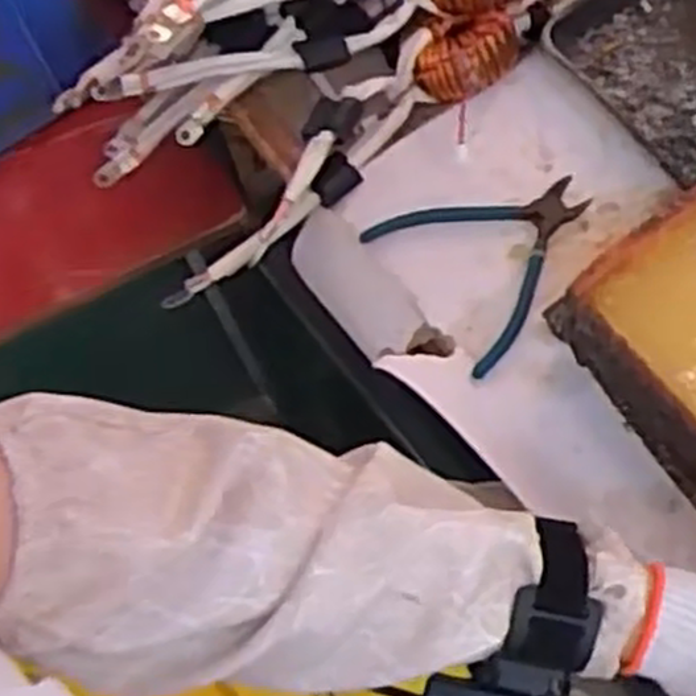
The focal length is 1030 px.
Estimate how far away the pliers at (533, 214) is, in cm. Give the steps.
Edge pixels: (360, 239), (590, 200)
Real size parallel to the image plane: about 15.1 cm
Apparent size = sqrt((590 - 360)^2 + (239 - 200)^2) = 233 px
Distance from the camera = focal length * real size / apparent size = 1030 * 15.1 / 233 = 66.8 cm
